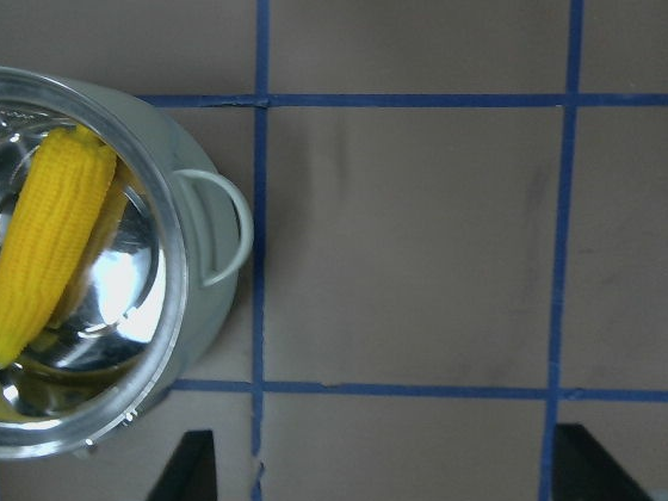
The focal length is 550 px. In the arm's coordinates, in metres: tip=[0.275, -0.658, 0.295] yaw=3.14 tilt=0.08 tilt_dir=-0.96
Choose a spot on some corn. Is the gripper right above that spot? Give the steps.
Corn: pixel (72, 167)
Where the gripper would land: (374, 297)
Error right in the image ≈ -0.198 m
Error up in the image ≈ 0.103 m
Image right, in the arm's axes = (cos(yaw), sin(yaw)) = (cos(3.14), sin(3.14)) = (-1.000, 0.002)
Image up, in the arm's axes = (-sin(yaw), cos(yaw)) = (-0.002, -1.000)
Move = error right × image right + error up × image up = -0.198 × (-1.000, 0.002) + 0.103 × (-0.002, -1.000) = (0.198, -0.103) m
New position = tip + move = (0.275, -0.658) + (0.198, -0.103) = (0.473, -0.761) m
Distance to move = √(0.198² + (-0.103)²) = 0.223 m
Lined up (within 0.02 m)? 0.223 ≥ 0.02, so no
